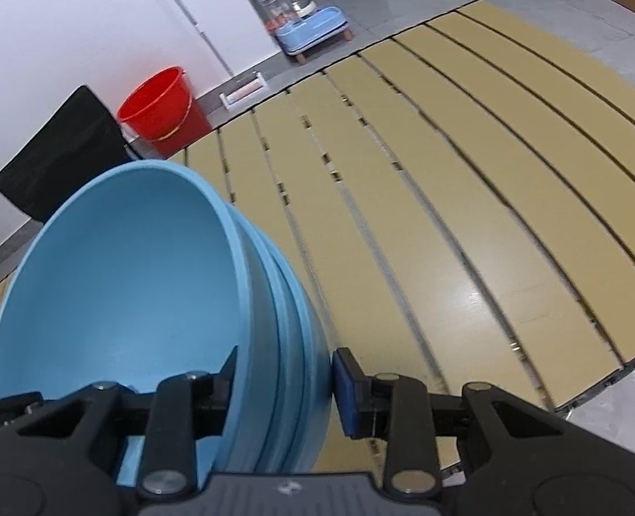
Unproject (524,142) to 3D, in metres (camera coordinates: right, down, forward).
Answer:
(0.199, -0.110, 0.361)

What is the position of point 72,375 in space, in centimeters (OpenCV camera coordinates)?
(-11.5, 5.6, 17.0)

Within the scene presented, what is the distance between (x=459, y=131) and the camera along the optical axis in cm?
39.8

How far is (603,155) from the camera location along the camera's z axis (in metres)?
0.31

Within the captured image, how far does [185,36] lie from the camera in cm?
149.8

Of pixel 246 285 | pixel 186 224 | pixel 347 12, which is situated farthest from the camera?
pixel 347 12

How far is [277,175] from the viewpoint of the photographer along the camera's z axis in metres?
0.48

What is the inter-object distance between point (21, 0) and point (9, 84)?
0.40m

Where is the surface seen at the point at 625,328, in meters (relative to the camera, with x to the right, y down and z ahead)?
(0.215, 0.049, 0.233)

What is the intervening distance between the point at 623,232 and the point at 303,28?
1673 mm

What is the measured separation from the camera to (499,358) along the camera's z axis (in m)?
0.27

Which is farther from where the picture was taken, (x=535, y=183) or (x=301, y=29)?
(x=301, y=29)

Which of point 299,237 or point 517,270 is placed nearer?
point 517,270

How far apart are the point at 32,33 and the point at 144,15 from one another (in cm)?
50.1

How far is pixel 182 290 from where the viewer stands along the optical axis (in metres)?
0.18

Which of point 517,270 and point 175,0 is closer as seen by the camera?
point 517,270

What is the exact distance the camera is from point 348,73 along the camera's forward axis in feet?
1.78

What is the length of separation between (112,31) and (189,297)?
1711mm

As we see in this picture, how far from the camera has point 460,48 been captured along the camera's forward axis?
480 millimetres

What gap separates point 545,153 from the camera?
1.115 feet

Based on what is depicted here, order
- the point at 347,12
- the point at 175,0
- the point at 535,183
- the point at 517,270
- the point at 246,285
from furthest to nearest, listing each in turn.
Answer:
the point at 347,12, the point at 175,0, the point at 535,183, the point at 517,270, the point at 246,285

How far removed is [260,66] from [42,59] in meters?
0.97

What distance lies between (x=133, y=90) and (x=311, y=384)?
6.068 ft
